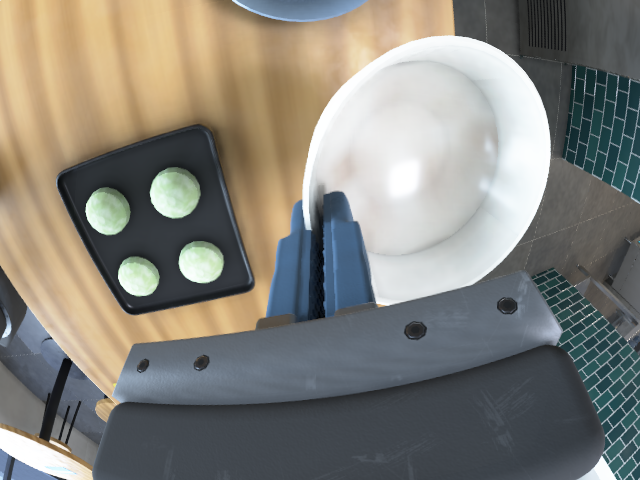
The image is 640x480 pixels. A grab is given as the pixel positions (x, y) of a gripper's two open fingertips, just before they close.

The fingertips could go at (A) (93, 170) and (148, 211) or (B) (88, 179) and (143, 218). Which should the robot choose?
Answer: B

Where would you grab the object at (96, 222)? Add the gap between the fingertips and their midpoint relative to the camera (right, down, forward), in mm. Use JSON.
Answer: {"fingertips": [[88, 184], [135, 226]], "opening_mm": 69, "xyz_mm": [-214, -35, 272]}

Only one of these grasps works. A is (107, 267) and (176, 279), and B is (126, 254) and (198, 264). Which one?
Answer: A

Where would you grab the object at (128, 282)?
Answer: [[114, 257], [167, 281]]

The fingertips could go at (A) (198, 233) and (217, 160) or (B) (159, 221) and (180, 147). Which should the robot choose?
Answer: B

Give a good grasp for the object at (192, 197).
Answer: [[146, 173], [207, 203]]

